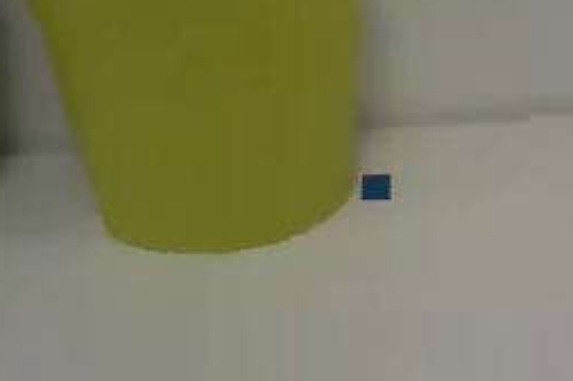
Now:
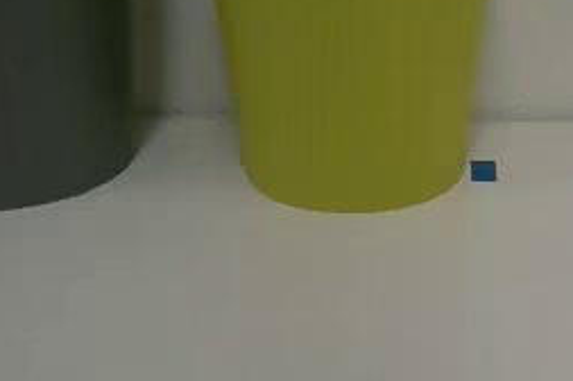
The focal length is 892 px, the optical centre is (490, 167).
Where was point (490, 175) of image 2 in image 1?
[384, 193]
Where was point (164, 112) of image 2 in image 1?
[15, 145]
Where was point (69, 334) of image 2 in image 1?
out of view
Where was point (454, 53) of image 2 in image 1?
[324, 58]
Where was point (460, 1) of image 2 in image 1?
out of view
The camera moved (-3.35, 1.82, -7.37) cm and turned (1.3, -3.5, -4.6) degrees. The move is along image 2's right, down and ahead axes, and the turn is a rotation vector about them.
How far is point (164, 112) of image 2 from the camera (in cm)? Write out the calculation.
Match in image 1: (15, 145)
Lens distortion: small
Corrected for the turn = (15, 145) rotated by (-1.3, 3.5, 4.6) degrees = (85, 131)
Parallax in x = 85 - 164 = -79 px
Pixels from centre = 85 - 490 = -405 px
Depth = (focal length * move right - pixels from centre * move ahead) / parallax = (892 * (-3.35) - (-405) * (-7.37)) / (-79) = (-2988.2 - 2984.85) / (-79) = -5973.05 / (-79) = 75.6 cm
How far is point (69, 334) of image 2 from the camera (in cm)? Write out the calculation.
Match in image 1: out of view, so can't triangulate
Depth by eye: about 44.4 cm
